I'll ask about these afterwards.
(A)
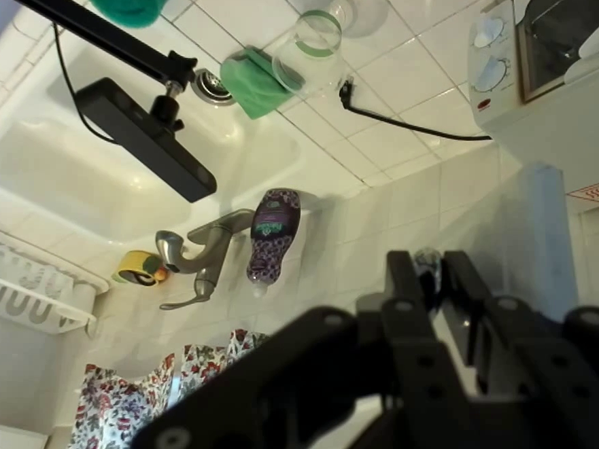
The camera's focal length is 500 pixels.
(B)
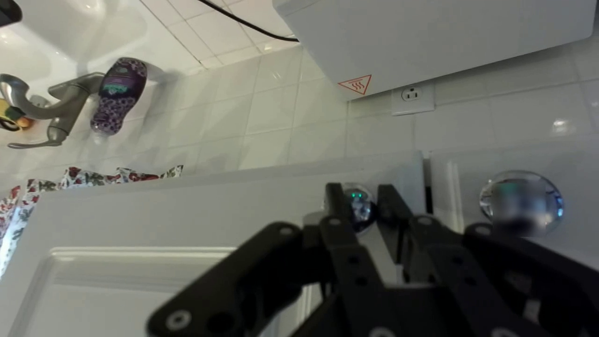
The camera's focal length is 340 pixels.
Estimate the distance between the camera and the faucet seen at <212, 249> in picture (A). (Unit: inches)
~48.4 in
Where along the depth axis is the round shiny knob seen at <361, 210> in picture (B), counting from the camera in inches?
~7.1 in
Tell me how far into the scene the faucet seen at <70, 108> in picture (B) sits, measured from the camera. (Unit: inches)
~38.5 in
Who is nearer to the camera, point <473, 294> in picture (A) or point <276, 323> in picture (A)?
Point <473, 294> in picture (A)
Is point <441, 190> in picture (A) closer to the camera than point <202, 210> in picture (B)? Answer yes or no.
No
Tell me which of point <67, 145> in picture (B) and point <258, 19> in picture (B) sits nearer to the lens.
Point <258, 19> in picture (B)
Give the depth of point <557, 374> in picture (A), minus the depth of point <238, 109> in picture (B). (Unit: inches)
-27.0 in
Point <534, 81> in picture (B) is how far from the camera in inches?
~20.5 in
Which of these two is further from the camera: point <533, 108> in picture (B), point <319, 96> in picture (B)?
Point <319, 96> in picture (B)
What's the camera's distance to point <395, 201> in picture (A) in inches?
~37.7 in
